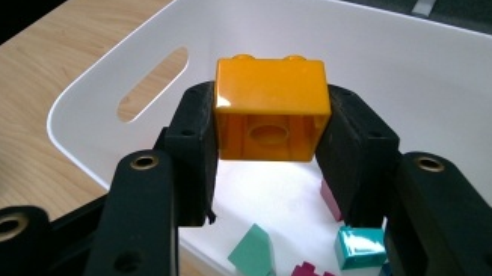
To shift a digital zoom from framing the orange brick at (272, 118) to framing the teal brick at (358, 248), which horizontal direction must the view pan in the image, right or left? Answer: right
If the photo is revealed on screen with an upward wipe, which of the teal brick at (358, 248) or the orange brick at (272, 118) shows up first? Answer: the teal brick
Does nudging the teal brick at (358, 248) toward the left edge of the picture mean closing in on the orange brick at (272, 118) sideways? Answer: yes
